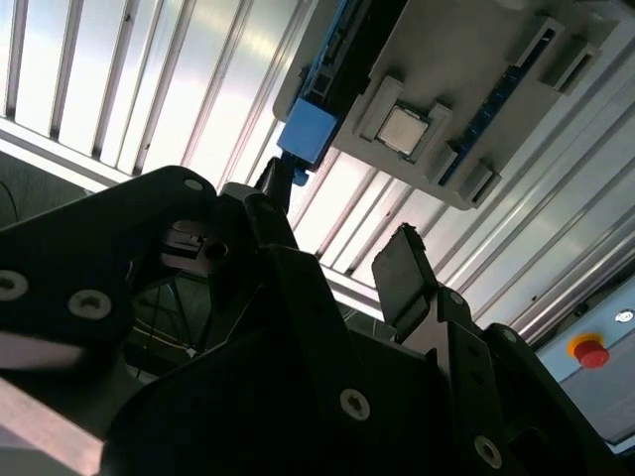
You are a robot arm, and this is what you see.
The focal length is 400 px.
(1) Judging by the image, how wide do you think the square silver processor chip near <402, 131> is?
A. 1.0 cm
B. 5.6 cm
C. 3.2 cm
D. 1.8 cm
Solution: C
